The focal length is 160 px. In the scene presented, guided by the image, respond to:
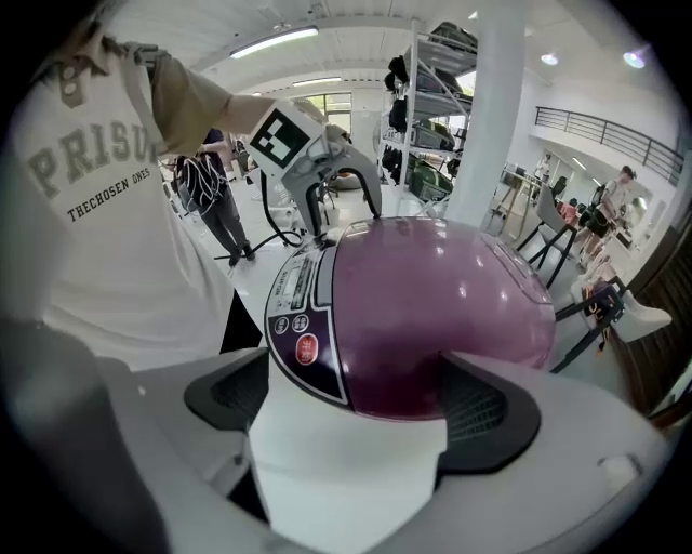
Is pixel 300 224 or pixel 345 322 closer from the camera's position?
pixel 345 322

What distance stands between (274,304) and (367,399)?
0.126 meters

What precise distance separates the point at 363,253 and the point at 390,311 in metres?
0.068

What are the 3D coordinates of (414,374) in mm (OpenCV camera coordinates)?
(42, 67, 92)

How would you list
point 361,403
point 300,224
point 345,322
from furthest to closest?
point 300,224
point 345,322
point 361,403

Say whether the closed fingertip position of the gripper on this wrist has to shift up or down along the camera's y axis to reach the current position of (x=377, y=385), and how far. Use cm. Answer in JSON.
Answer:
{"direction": "down", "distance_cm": 2.1}

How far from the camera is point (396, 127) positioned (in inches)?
40.19

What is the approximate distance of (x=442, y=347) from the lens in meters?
0.097

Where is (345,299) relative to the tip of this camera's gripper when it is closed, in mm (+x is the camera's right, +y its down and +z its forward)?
(3, -30, 27)

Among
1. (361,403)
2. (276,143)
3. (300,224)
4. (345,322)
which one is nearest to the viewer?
(361,403)

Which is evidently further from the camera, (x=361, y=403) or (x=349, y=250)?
(x=349, y=250)

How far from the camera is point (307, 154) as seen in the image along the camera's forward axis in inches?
6.42

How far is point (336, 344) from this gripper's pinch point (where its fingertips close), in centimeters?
0.7

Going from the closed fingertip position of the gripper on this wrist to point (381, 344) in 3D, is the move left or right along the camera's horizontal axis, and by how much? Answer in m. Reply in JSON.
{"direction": "right", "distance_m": 0.028}

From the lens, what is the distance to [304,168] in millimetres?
184

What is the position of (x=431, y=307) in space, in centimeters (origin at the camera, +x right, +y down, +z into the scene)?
(6.1, 2.7, 11.4)

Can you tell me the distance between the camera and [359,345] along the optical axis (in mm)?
108

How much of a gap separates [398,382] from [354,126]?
6.281m

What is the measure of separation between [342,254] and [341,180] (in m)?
3.500

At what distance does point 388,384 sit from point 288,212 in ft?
5.325

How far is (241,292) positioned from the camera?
146.3 centimetres

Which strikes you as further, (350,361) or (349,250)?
(349,250)

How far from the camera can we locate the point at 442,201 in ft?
4.170

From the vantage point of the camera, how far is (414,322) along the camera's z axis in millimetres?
110

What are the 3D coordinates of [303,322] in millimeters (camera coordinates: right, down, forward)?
(-41, 44, 133)

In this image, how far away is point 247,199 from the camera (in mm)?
3119

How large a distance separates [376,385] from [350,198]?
3.146 m
